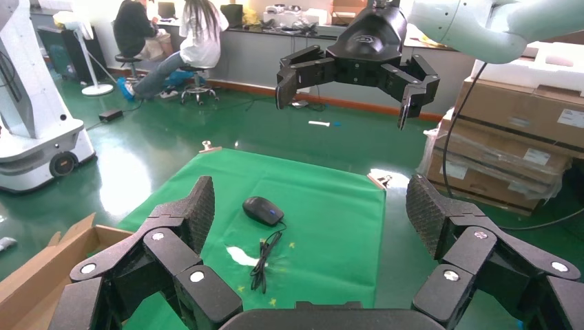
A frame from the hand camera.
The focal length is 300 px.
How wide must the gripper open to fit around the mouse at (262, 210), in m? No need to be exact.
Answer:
About 0.06 m.
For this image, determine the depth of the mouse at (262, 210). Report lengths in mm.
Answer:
703 mm, roughly.
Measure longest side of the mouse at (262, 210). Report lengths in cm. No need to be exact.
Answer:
It comes to about 10 cm.
